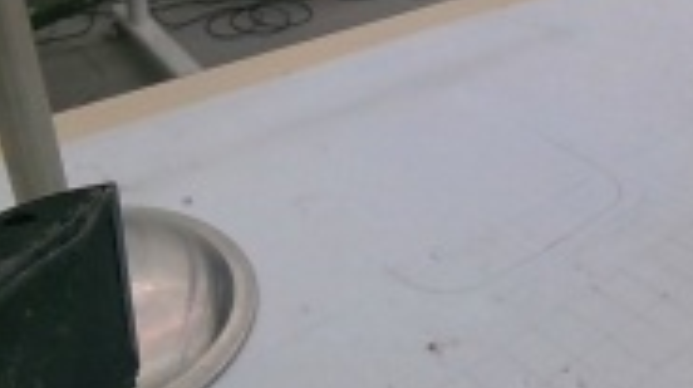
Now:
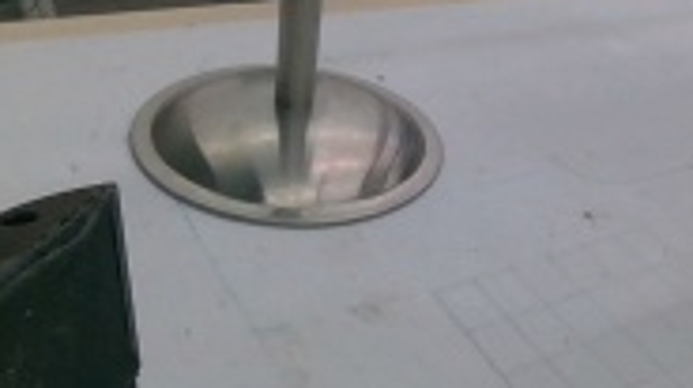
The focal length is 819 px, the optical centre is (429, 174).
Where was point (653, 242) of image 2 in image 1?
[511, 368]
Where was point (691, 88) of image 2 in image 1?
[548, 134]
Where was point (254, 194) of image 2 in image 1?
out of view
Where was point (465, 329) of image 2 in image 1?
out of view
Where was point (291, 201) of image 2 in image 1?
out of view
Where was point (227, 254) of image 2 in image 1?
out of view
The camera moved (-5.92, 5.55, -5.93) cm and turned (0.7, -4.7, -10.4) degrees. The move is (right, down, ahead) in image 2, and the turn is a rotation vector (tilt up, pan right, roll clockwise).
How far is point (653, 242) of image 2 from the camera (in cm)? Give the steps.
Same point in image 1: (511, 368)
Lens distortion: small
Corrected for the turn = (511, 368) rotated by (-0.7, 4.7, 10.4) degrees = (542, 398)
Shift in y = 398 − 242 = 156 px
Pixels from centre = 398 − 174 = 224 px
Depth = (focal length × move down − pixels from centre × move ahead) ÷ shift = (819 × 5.55 − 224 × (-5.93)) ÷ 156 = (4545.45 − (-1328.32)) ÷ 156 = 5873.77 ÷ 156 = 37.7 cm
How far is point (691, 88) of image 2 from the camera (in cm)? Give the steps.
Same point in image 1: (548, 134)
Lens distortion: small
Corrected for the turn = (548, 134) rotated by (-0.7, 4.7, 10.4) degrees = (622, 172)
Shift in y = 172 − 88 = 84 px
Pixels from centre = 172 − 174 = -2 px
Depth = (focal length × move down − pixels from centre × move ahead) ÷ shift = (819 × 5.55 − (-2) × (-5.93)) ÷ 84 = (4545.45 − 11.86) ÷ 84 = 4533.59 ÷ 84 = 54.0 cm
